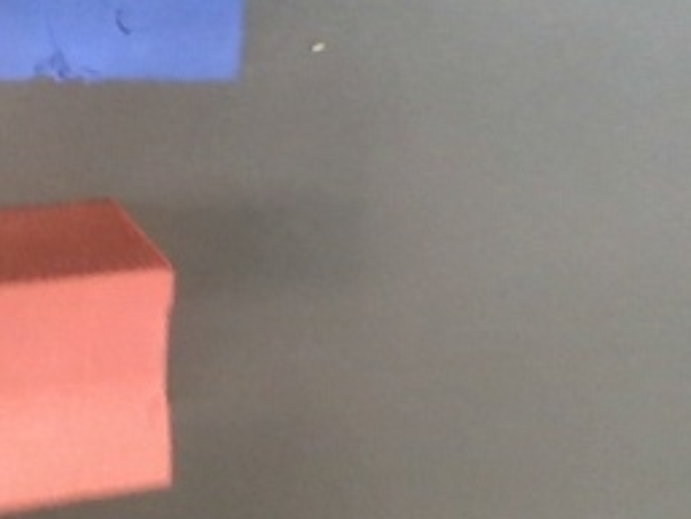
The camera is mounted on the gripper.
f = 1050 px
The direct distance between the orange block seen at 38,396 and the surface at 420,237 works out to 154 mm.
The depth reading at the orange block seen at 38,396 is 253 mm.
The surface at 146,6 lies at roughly 230 mm from the camera.
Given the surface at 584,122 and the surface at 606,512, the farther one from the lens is the surface at 606,512.
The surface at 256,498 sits 368 mm from the camera.
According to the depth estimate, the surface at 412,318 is 372 mm from the camera.
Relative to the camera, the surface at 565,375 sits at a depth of 416 mm.
